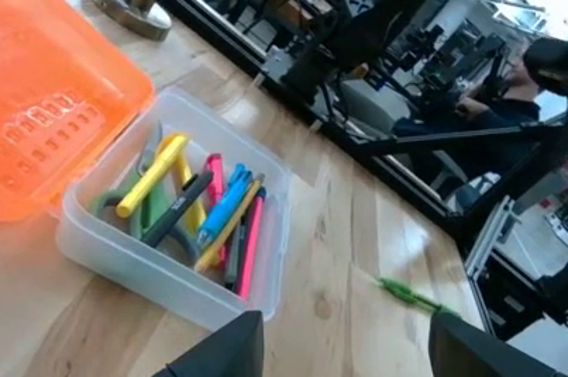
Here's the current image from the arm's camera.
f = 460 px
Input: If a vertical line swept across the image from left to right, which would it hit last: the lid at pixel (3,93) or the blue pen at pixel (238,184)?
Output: The blue pen
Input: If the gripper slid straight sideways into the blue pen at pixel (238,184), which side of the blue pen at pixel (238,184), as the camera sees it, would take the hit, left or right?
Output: Right
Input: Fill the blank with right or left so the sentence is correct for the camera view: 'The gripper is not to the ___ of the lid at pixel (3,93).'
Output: Left
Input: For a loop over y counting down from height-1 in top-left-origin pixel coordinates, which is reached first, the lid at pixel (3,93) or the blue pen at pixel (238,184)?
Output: The blue pen
